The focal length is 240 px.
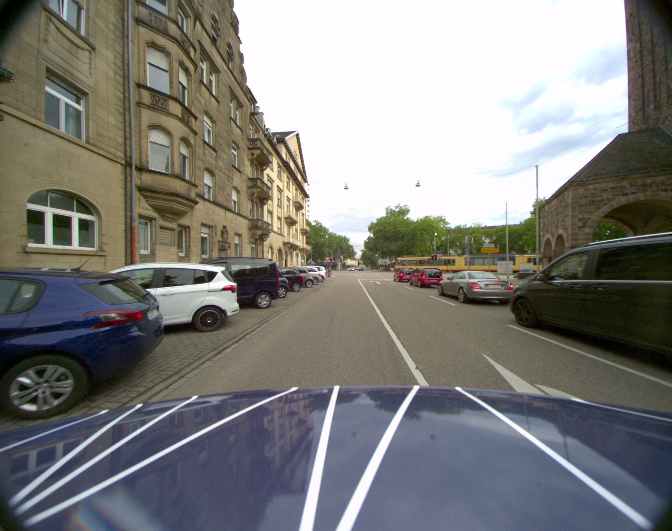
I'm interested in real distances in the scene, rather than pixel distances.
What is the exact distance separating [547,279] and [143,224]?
1511 cm

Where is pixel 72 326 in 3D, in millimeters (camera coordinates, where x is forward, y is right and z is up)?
(2464, -2766, -612)

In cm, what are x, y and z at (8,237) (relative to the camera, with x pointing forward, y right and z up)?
(634, -883, 82)

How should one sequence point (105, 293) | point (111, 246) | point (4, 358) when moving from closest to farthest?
point (4, 358) → point (105, 293) → point (111, 246)

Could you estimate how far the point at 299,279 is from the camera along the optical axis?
1440cm

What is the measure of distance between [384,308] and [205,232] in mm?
12436

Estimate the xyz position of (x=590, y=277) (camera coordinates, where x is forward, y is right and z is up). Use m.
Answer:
(4.16, 4.46, -0.16)

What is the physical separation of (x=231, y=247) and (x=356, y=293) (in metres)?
10.3

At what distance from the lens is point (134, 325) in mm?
2934

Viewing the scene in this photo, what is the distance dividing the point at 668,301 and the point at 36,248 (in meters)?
14.0

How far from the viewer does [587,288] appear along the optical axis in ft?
13.7

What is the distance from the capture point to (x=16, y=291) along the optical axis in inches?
95.3

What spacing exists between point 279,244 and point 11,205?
2350cm

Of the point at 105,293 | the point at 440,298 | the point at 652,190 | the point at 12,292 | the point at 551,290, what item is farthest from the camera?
the point at 652,190

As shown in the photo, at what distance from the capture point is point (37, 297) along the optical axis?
2.43 metres

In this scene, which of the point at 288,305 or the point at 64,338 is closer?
the point at 64,338

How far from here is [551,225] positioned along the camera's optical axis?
763 inches

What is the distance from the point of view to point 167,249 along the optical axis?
38.7 feet

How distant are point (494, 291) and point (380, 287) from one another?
10069 mm

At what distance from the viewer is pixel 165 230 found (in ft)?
38.6

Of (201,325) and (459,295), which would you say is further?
(459,295)

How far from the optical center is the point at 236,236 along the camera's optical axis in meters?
19.1

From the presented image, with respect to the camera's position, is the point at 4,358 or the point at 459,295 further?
the point at 459,295
